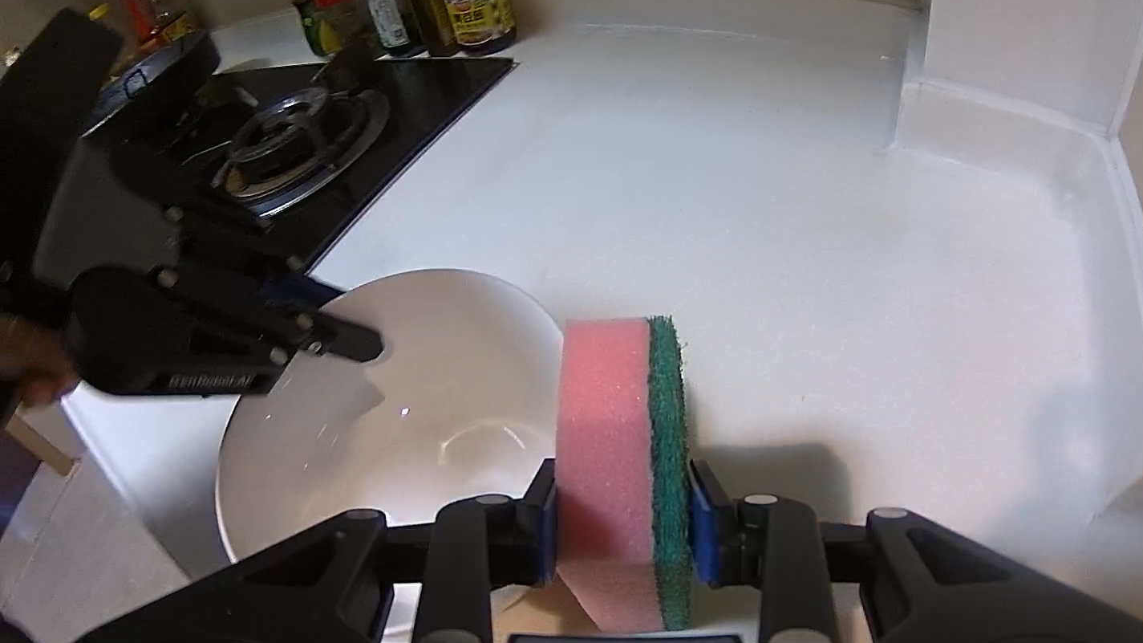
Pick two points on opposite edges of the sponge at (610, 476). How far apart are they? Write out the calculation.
Actual size ≈ 2.8 cm
Edge pixels: (556, 478), (685, 474)
Size in pixels = √((685 - 556)² + (478 - 474)²) = 129 px
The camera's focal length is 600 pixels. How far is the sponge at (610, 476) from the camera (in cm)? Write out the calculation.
Depth = focal length × actual size / size in pixels = 600 × 2.8 / 129 = 13.0 cm
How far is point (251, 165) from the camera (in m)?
0.430
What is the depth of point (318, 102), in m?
0.454
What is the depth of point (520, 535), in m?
0.097
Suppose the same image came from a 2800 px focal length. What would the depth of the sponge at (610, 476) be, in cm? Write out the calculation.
Depth = focal length × actual size / size in pixels = 2800 × 2.8 / 129 = 60.8 cm
